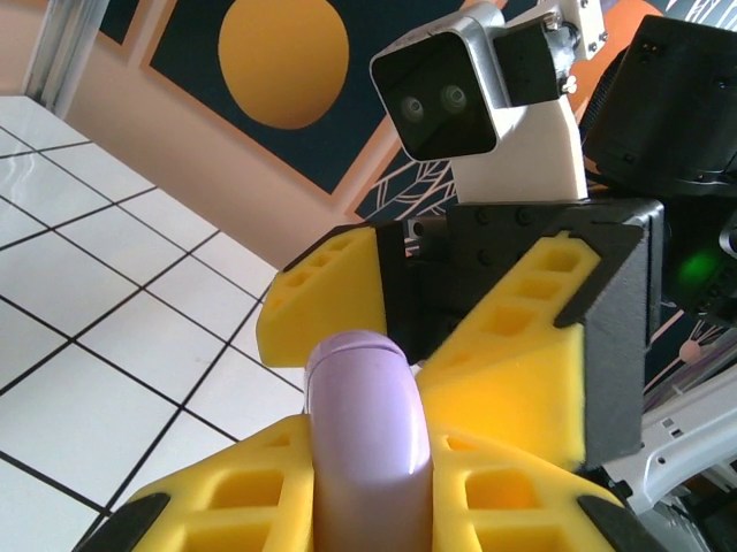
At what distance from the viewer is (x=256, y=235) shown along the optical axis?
27.48 inches

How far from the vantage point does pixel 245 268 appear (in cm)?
58.9

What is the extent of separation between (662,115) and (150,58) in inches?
25.81

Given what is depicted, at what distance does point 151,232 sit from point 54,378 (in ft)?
0.781

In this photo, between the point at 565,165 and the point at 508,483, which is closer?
the point at 508,483

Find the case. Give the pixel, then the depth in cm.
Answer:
[366,437], 7.0 cm

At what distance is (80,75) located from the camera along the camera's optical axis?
0.636m

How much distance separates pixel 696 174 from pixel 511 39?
0.324 ft

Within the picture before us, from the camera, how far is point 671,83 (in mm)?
167

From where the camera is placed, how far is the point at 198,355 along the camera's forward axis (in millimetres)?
426

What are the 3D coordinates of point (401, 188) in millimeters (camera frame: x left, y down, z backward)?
(-50, -130, -654)

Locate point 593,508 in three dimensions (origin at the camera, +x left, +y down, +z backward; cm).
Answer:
(-3.2, 3.3, -6.4)

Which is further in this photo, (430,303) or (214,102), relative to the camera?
(214,102)

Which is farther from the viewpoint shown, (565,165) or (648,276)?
(565,165)

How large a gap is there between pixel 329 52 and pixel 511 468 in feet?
2.034

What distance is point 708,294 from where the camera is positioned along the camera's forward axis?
0.675 ft

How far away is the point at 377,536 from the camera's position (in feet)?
0.221

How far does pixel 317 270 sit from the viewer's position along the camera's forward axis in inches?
6.41
